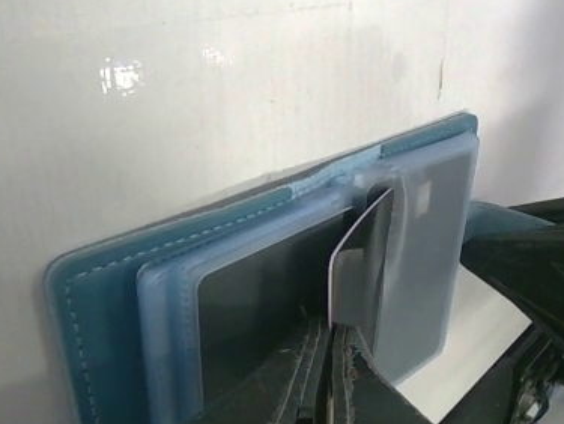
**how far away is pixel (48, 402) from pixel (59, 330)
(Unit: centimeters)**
1.7 cm.

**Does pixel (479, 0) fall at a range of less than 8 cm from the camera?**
Nope.

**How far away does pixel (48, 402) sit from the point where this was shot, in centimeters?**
11.7 cm.

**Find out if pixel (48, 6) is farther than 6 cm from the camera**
Yep.

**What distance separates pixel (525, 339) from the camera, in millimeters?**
385 mm.

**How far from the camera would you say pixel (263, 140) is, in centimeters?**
13.8 cm.

